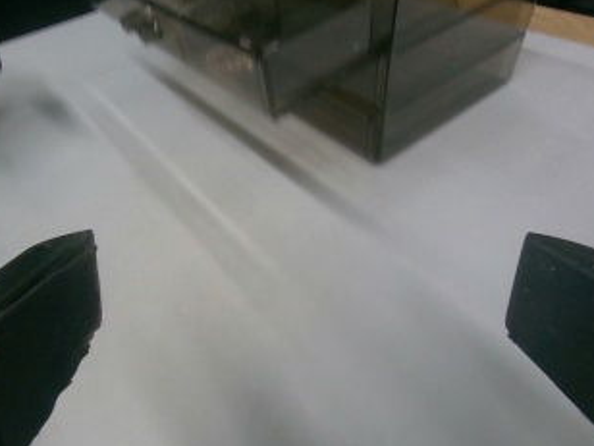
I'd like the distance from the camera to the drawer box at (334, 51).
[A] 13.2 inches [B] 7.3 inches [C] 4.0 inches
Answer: [B]
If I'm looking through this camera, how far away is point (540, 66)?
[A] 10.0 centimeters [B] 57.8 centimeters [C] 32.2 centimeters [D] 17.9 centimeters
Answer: [C]
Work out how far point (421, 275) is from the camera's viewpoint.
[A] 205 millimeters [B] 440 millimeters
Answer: [A]
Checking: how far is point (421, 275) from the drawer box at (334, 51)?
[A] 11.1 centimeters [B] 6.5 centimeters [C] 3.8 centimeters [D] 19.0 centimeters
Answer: [A]
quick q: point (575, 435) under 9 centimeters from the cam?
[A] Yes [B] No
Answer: [B]
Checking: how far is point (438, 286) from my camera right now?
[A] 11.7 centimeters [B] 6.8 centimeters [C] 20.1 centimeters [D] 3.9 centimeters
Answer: [C]
